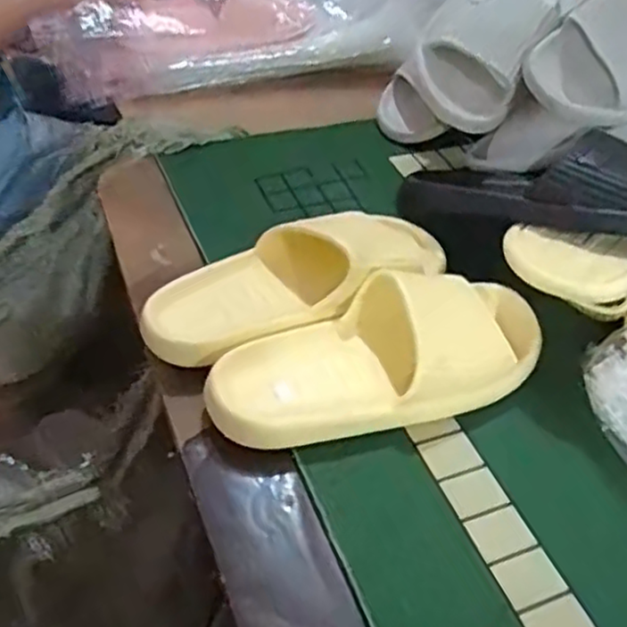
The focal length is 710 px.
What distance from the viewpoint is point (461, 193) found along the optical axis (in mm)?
621

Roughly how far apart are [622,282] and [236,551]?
324 mm

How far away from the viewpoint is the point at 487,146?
74.1cm

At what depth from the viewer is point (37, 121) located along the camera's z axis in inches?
41.23

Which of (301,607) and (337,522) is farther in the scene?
(337,522)

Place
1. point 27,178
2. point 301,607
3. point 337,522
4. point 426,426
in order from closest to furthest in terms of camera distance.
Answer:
point 301,607, point 337,522, point 426,426, point 27,178

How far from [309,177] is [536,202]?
0.255 metres

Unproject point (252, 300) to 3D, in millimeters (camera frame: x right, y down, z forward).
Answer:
(-47, -11, 550)

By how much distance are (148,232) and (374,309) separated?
0.301m

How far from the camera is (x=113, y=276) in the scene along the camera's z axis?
0.896 meters

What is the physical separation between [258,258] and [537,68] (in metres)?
0.320

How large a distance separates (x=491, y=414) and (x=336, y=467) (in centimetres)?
12.7

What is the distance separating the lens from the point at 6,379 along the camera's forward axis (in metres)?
1.001

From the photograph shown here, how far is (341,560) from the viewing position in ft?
1.457

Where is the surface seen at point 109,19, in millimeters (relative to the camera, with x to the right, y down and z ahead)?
(-241, -347, 814)

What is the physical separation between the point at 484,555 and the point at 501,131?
0.434 m

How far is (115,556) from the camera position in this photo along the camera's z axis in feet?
2.363

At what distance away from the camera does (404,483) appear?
483 mm

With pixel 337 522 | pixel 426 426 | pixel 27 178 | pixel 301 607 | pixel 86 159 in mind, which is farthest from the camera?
pixel 27 178

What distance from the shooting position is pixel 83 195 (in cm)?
84.6

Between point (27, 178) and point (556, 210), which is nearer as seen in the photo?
point (556, 210)

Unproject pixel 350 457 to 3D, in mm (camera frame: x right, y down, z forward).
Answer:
(26, 99, 492)

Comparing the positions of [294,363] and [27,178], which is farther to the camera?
[27,178]
